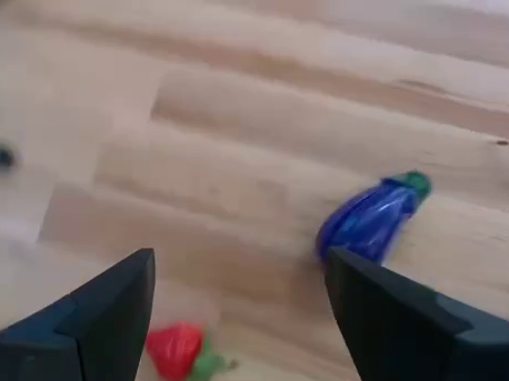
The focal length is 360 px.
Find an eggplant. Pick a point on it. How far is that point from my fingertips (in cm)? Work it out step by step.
Where the fingertips would meet: pixel (244, 263), depth ≈ 10.9 cm
Eggplant: pixel (367, 218), depth ≈ 18.4 cm
Ahead = object depth − fingertip depth = 18.4 − 10.9 = 7.5 cm
Right of the fingertips ≈ 7.0 cm
Down from the fingertips ≈ -1.0 cm
Distance = √(ahead² + right² + down²) = √(7.5² + 7.0² + (-1.0)²) = 10.3 cm
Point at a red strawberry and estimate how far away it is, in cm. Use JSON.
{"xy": [179, 354], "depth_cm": 17.8}
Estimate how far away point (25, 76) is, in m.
0.23
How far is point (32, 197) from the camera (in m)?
0.22
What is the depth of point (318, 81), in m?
0.22
